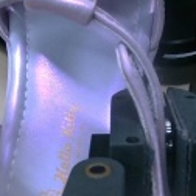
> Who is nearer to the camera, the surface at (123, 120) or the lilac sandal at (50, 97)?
That would be the surface at (123, 120).
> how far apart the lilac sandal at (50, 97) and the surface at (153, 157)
I get 6.1 cm.
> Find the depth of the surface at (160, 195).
It's roughly 8.5 cm from the lens.
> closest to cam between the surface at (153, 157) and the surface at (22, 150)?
Closer: the surface at (153, 157)
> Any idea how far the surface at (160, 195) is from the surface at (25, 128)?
It's about 7.0 cm.
